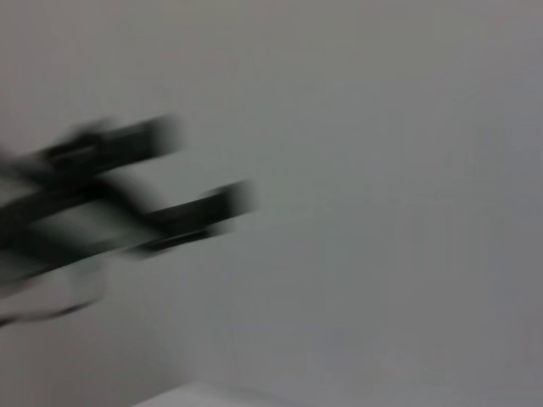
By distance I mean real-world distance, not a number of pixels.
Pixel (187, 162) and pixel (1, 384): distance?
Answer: roughly 78.4 centimetres
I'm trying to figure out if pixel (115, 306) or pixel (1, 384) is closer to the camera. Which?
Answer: Pretty sure it's pixel (115, 306).
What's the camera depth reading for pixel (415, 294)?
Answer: The camera is 54.0 centimetres from pixel (415, 294).
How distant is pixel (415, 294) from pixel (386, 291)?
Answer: Somewhere around 3.1 centimetres.
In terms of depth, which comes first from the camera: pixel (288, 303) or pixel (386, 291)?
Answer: It looks like pixel (386, 291) is nearer.
